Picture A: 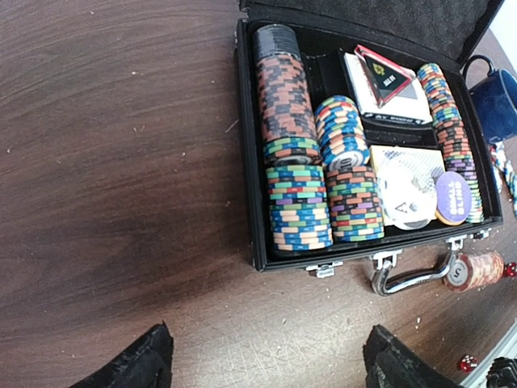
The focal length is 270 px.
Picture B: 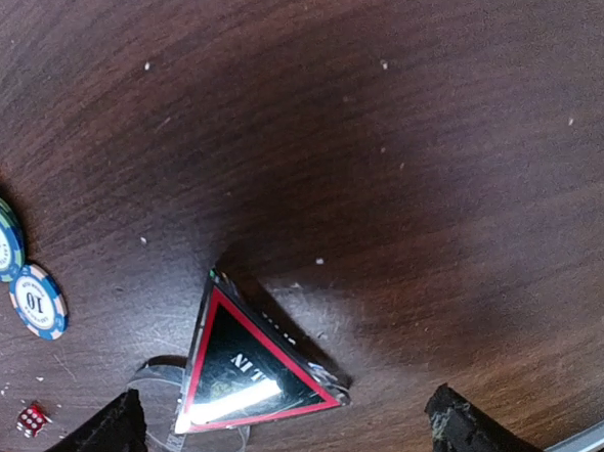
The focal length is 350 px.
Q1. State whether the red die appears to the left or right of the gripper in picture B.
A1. Left

